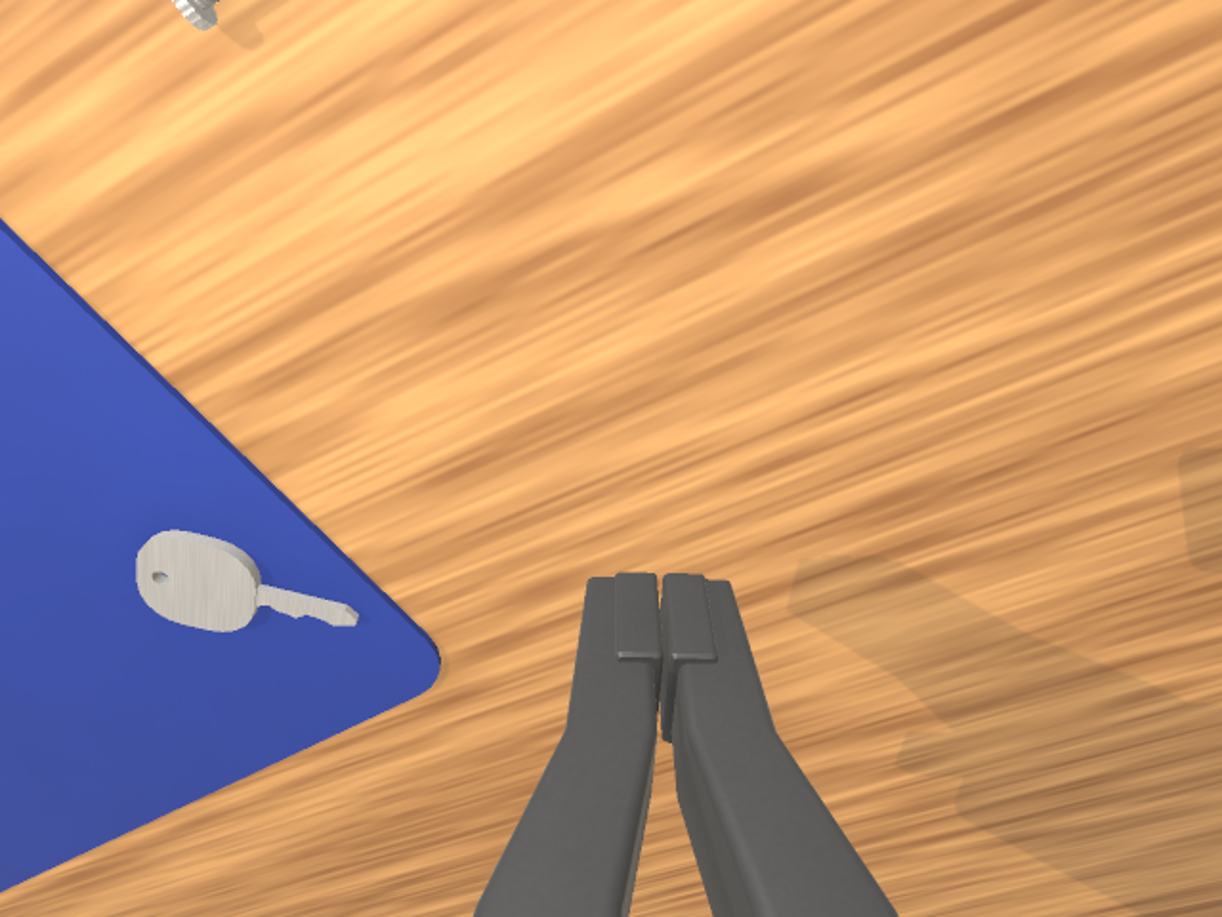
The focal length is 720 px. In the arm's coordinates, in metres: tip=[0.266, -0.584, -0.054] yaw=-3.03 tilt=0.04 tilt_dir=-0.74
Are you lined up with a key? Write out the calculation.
Key: pixel (218, 585)
Where the gripper would land: (650, 478)
Gap right in the picture ~ -0.099 m
Gap up in the picture ~ -0.031 m
Picture right, in the arm's axes = (cos(yaw), sin(yaw)) = (cos(-3.03), sin(-3.03)) = (-0.994, -0.111)
Picture up, in the arm's axes = (-sin(yaw), cos(yaw)) = (0.111, -0.994)
Move = gap right * picture right + gap up * picture up = -0.099 * (-0.994, -0.111) + (-0.031) * (0.111, -0.994) = (0.095, 0.042) m
Target = tip + move = (0.266, -0.584) + (0.095, 0.042) = (0.361, -0.542) m
Length of the move = sqrt(0.095**2 + 0.042**2) = 0.104 m
Lined up (within 0.02 m)? 0.104 >= 0.02, so no
